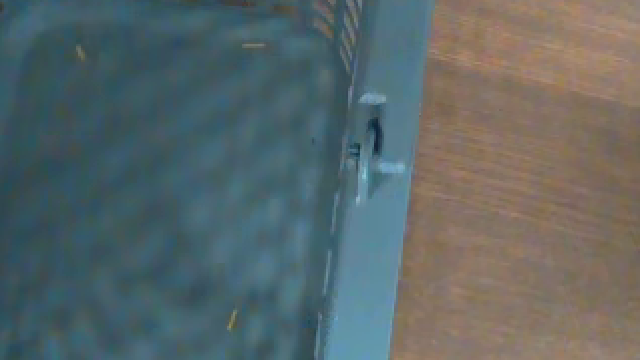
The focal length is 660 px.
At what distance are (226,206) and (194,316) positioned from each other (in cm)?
7.5

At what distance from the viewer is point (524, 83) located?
464mm

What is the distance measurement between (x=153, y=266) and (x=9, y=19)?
0.188 metres

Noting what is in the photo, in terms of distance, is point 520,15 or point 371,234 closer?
point 371,234

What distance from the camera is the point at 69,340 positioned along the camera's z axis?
447 mm

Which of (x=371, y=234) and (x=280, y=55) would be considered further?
(x=280, y=55)

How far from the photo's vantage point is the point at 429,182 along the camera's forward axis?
0.460 meters

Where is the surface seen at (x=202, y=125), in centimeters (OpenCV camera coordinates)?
(-7.7, -3.7, 46.1)

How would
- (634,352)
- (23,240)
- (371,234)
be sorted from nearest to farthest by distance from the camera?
1. (371,234)
2. (634,352)
3. (23,240)

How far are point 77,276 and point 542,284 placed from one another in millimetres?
309

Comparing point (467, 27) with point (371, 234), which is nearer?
point (371, 234)

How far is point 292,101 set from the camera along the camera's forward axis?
0.458 metres

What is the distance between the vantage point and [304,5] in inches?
16.79

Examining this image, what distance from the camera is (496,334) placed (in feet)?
1.434

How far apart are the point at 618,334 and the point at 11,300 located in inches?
15.82

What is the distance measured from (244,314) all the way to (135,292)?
7.1 cm

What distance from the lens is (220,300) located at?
1.464 ft

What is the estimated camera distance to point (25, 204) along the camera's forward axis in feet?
1.519

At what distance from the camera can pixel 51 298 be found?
0.452 m

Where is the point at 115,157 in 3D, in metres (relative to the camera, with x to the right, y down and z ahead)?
(-0.132, -0.015, 0.463)

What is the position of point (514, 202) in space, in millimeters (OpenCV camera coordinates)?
(138, 16, 451)

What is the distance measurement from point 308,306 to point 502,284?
13.3 cm

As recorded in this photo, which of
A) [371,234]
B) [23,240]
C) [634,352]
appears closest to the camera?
[371,234]
